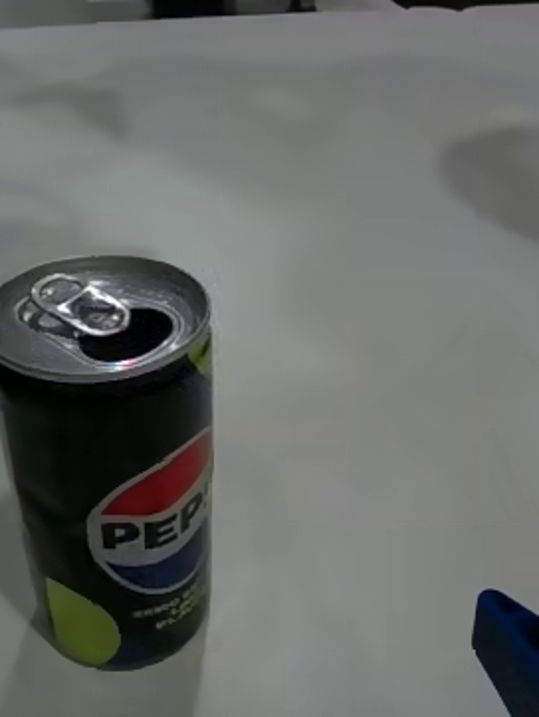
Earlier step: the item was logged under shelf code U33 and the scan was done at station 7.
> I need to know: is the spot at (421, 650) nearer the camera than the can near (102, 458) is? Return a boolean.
False
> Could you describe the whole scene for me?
A mostly black Pepsi can with a silver top stands on the left of a plain white surface. A blue piece, possibly part of the gripper, enters at the lower right corner. The rest of the surface is bare apart from soft grey shadows, and a few dark shapes show beyond its far edge.
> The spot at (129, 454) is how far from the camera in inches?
6.4
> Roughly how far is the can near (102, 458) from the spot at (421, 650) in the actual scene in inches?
4.5
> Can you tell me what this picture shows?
It shows an opened dark Pepsi can standing on a white surface, with part of a blue object poking in at the lower right.
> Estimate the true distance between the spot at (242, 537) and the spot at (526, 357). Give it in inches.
6.6
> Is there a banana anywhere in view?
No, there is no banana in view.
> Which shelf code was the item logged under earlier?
It was logged under shelf code U33.
